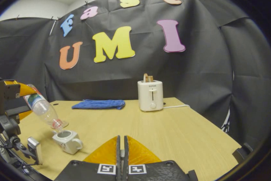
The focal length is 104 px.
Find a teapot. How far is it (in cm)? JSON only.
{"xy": [67, 140], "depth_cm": 19.0}
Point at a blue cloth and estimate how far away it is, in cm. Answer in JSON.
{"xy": [98, 104], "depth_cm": 65.5}
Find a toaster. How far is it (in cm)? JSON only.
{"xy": [151, 95], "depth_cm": 50.0}
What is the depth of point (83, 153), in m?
0.209
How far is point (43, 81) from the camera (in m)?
0.992
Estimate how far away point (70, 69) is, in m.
0.897
